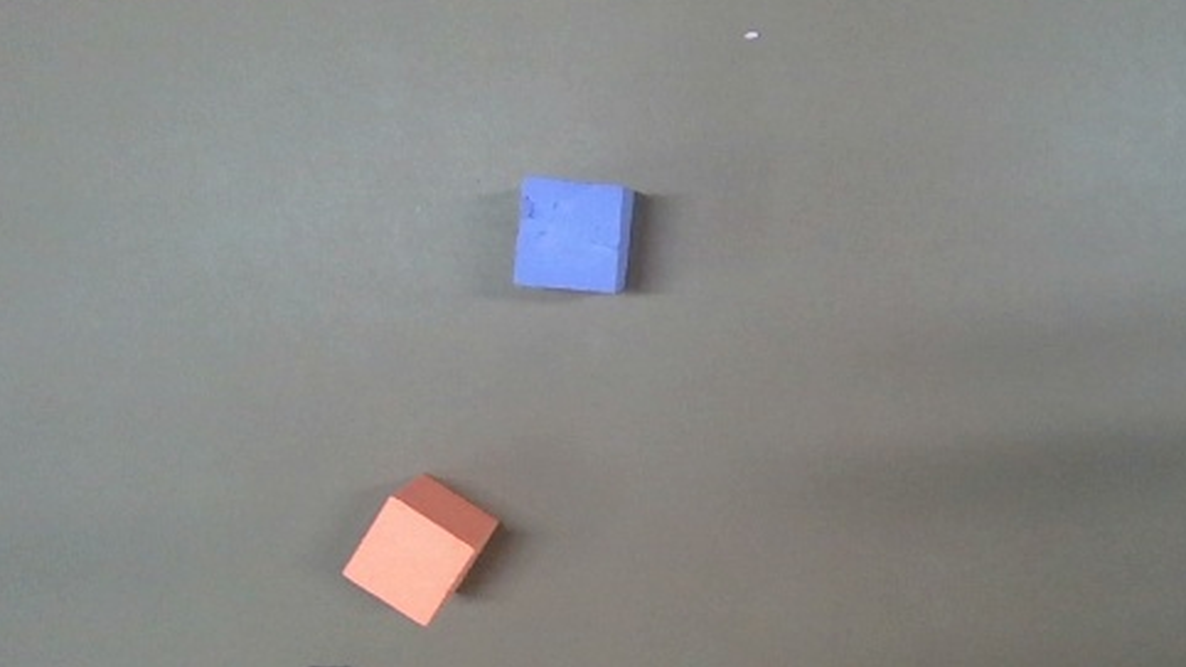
Given a maximum jaw aperture of 3 centimetres, is the purple block at x=572, y=232 narrow enough to be grasped between the jaws?
Answer: no
Given a maximum jaw aperture of 3 centimetres, is the orange block at x=421, y=550 narrow enough to be grasped between the jaws?
Answer: no
Compared to the orange block at x=421, y=550, is the purple block at x=572, y=232 down or up on screen?
Answer: up
